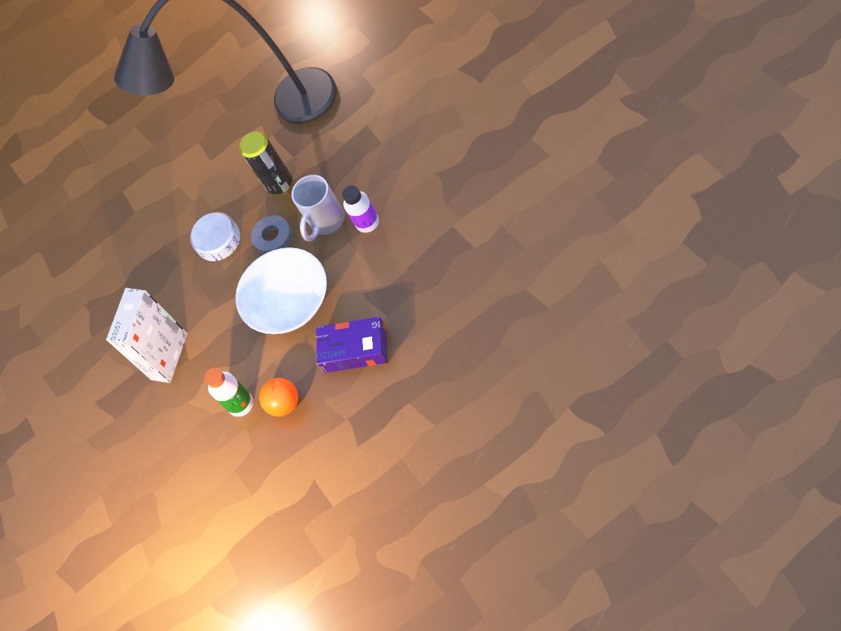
estimated depth of the mug at x=317, y=207 = 2.2m
distance camera to the bottle at x=228, y=392 = 2.1m
measured depth of the box at x=351, y=344 = 2.1m
measured depth of the surface at x=302, y=184 = 2.3m
depth reading for the surface at x=223, y=383 = 2.1m
distance the bottle at x=228, y=392 to the mug at x=317, y=207 = 0.4m
the surface at x=703, y=498 range from camera = 1.9m
distance camera to the surface at x=448, y=333 = 2.1m
